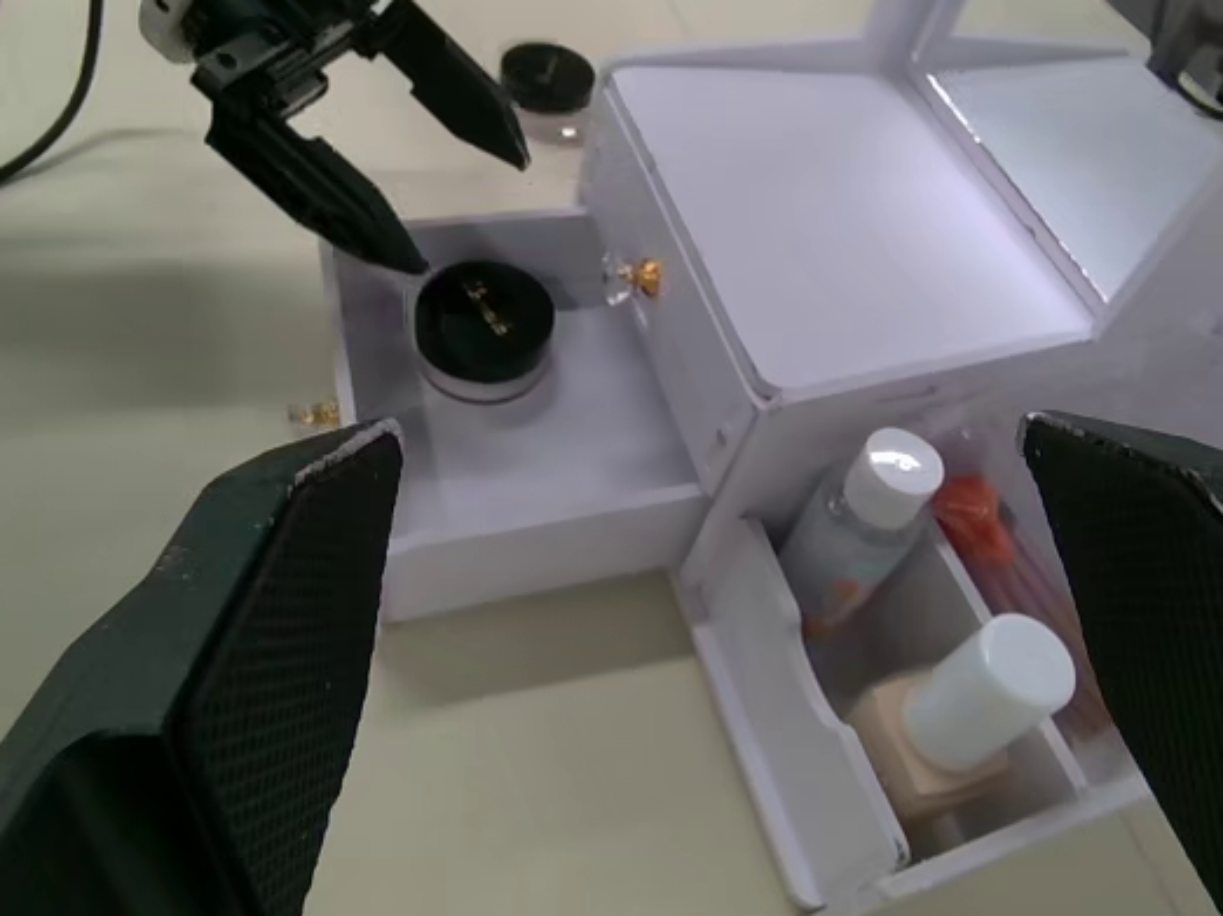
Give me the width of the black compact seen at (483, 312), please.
52 millimetres
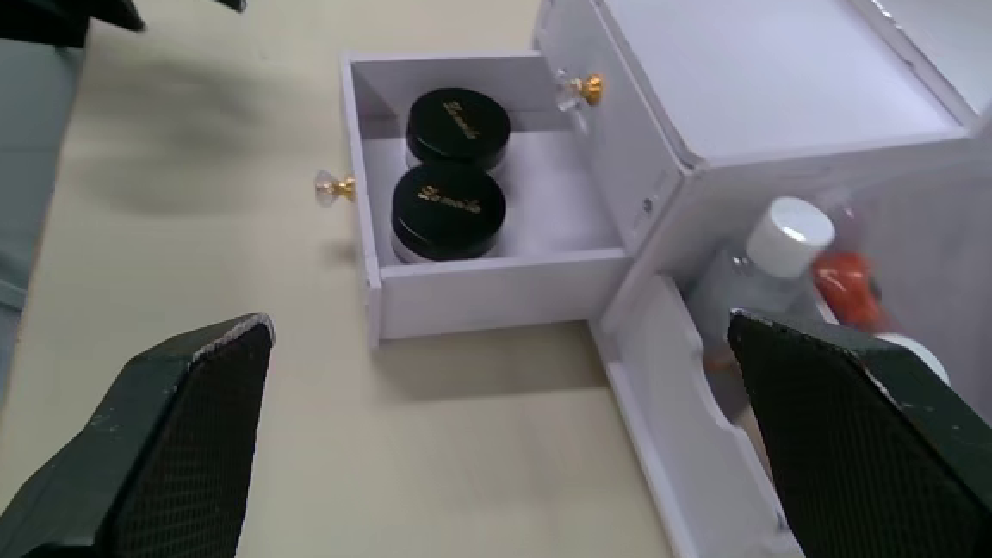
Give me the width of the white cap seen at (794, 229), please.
22 millimetres
